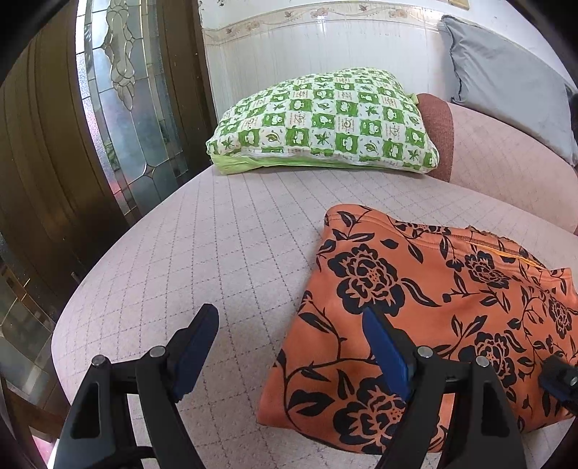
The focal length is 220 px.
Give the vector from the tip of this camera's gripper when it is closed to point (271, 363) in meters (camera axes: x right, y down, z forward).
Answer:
(-0.014, 0.064, 0.040)

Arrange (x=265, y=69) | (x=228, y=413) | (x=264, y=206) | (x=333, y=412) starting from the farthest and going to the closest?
(x=265, y=69), (x=264, y=206), (x=228, y=413), (x=333, y=412)

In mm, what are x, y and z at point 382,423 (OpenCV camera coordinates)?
(56, 105, 93)

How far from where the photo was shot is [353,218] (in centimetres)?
22.8

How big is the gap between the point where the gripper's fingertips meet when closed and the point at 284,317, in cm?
8.2

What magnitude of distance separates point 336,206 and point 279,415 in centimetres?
21.3

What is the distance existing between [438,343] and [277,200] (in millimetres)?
317

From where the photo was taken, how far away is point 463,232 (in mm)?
218

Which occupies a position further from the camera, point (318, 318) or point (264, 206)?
point (264, 206)

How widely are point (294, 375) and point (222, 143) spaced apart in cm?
43.1

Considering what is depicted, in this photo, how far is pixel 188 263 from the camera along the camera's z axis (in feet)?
0.888

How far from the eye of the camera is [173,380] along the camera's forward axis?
60mm

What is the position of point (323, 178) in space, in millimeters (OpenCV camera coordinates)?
(69, -140, 424)

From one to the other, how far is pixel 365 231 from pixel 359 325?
0.101 meters

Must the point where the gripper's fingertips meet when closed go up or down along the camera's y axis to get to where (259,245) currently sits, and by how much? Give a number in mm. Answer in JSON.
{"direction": "up", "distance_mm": 38}

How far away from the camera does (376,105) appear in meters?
0.354

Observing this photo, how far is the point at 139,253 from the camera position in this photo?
29.5 centimetres

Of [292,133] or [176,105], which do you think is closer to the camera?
[292,133]

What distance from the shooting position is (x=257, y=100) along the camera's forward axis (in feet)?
1.393

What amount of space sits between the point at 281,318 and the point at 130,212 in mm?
736

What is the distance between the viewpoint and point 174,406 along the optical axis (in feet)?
0.156

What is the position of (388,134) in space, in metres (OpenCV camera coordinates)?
(0.194, -0.221, 0.358)

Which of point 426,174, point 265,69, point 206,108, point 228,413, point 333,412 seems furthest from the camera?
point 206,108

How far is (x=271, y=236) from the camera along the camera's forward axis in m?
0.299

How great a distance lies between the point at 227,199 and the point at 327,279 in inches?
10.94

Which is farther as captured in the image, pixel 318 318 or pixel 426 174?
pixel 426 174

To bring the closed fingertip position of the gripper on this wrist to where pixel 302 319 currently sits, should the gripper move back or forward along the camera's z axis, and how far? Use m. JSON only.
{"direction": "forward", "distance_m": 0.025}
